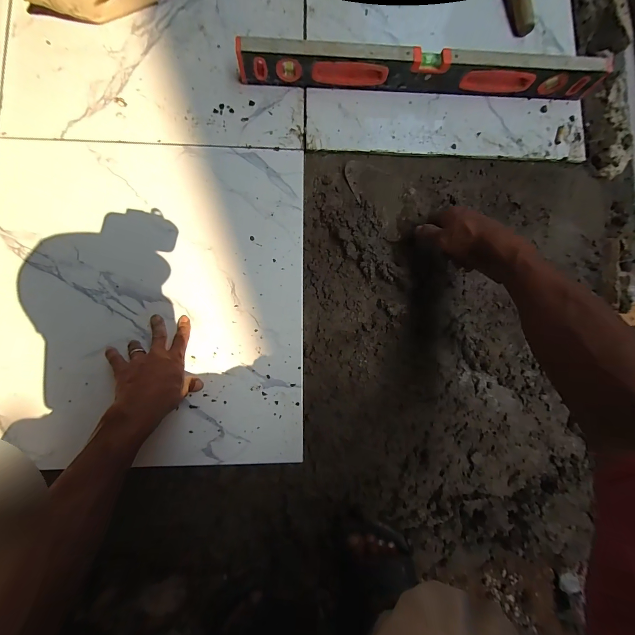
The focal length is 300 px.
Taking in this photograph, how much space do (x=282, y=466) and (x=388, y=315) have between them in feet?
0.932

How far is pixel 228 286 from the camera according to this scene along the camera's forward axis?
18.08 inches

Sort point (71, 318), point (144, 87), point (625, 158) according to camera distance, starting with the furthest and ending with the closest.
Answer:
point (625, 158), point (144, 87), point (71, 318)

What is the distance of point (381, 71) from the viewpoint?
473mm

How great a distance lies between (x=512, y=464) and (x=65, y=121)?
35.08 inches

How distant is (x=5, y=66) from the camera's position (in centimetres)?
46.9

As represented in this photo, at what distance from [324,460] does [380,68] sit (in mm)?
615

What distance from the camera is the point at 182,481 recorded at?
1.398 ft

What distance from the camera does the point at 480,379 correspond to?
0.481 m

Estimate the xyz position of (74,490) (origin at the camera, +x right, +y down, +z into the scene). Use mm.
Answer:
(-216, 155, 265)

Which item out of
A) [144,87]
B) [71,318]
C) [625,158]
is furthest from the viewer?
[625,158]

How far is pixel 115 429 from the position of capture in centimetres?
29.7

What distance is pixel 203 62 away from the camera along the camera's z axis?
0.494 meters

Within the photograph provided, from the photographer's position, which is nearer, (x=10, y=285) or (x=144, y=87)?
(x=10, y=285)

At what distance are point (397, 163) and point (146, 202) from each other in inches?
16.26

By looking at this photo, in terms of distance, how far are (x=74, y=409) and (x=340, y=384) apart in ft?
1.271

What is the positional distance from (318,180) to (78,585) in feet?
1.837

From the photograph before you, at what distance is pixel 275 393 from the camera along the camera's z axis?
45.0 centimetres

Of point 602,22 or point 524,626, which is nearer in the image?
point 524,626

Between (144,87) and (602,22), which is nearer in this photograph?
(144,87)

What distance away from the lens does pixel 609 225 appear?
1.830ft

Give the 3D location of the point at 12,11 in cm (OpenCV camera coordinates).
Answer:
(-49.0, -49.3, 47.8)

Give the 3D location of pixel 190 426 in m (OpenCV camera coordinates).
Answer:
(-0.187, 0.159, 0.436)
